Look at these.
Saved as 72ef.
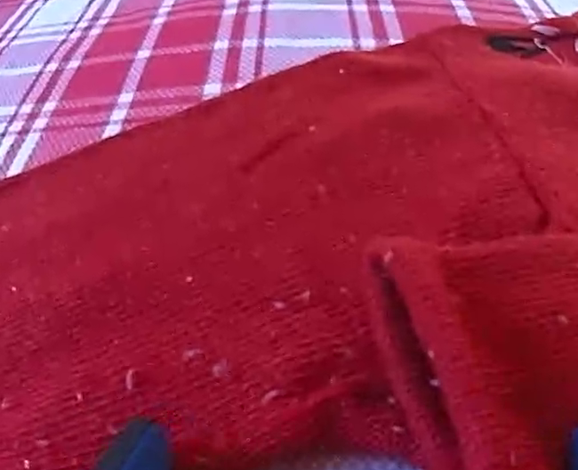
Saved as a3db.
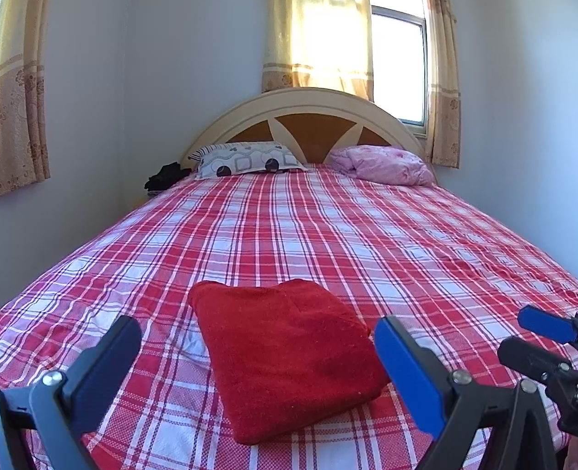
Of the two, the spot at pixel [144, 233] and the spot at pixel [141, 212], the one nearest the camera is the spot at pixel [144, 233].
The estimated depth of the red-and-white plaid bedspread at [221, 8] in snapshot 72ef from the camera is 28.8 centimetres.
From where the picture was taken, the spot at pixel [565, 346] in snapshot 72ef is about 11.3 centimetres away.
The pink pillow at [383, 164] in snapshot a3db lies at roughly 148.6 centimetres from the camera.
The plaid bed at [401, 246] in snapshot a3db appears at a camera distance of 70.5 centimetres.
